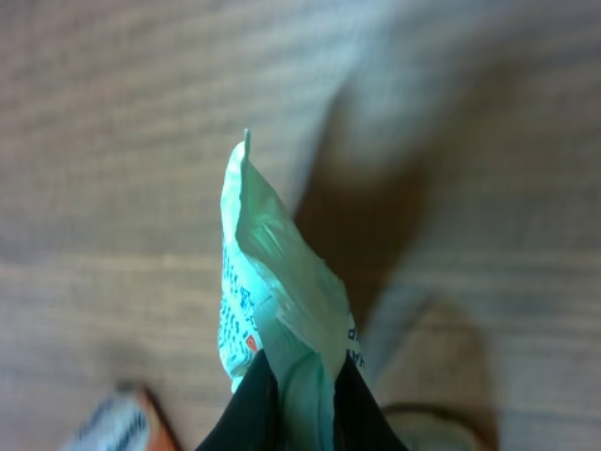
Q: Pixel (492, 380) is it farther from camera than pixel (55, 243)?
A: no
Q: How far is pixel (309, 397) from me, looking through this camera?
A: 7.6 cm
Q: what is distance of pixel (369, 382) to the camera
A: 17.8 cm
Q: what depth is pixel (551, 397) at
A: 15.5 cm
